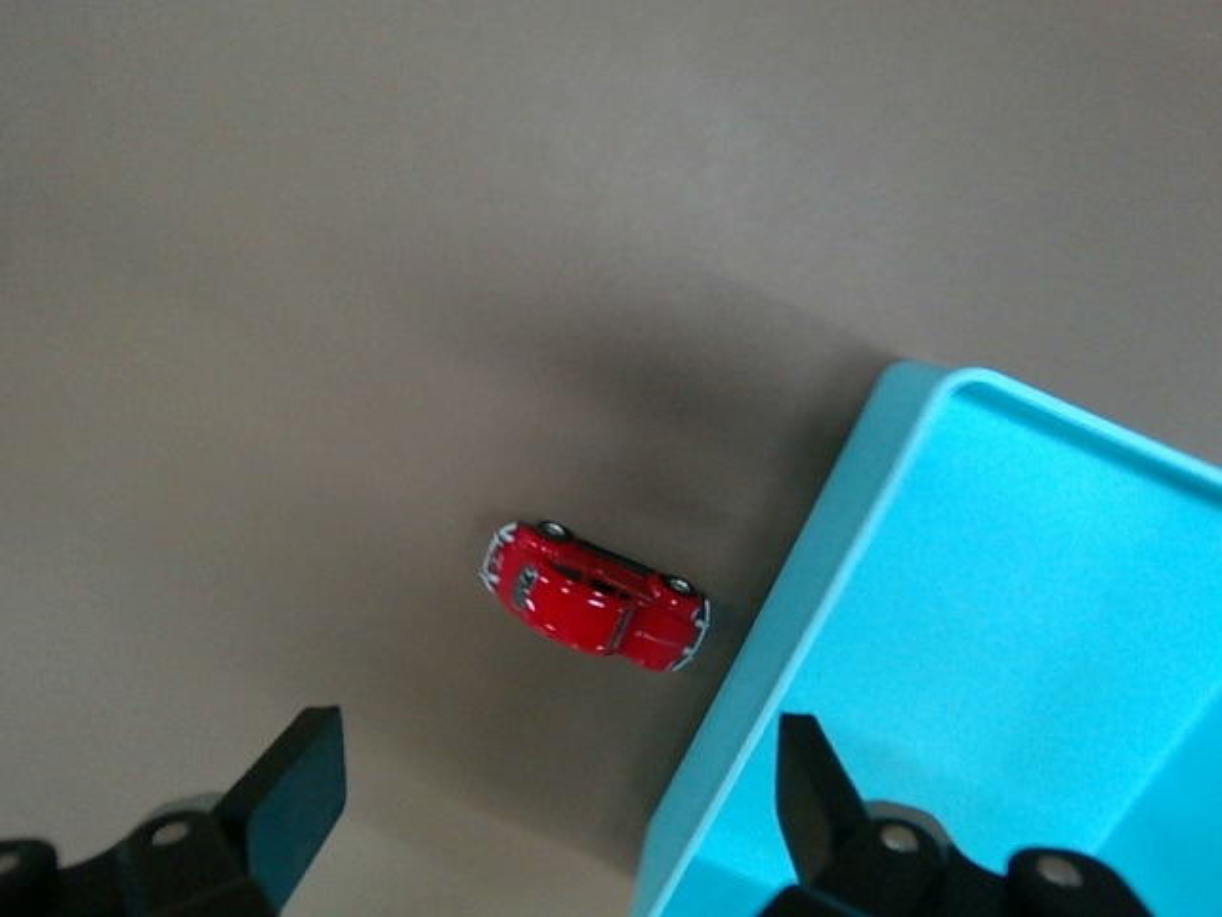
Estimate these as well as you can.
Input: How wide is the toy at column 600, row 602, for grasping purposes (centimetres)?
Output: 5.0 cm
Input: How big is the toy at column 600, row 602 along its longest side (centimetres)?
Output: 11.7 cm
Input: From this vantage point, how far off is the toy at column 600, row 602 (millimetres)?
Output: 346 mm
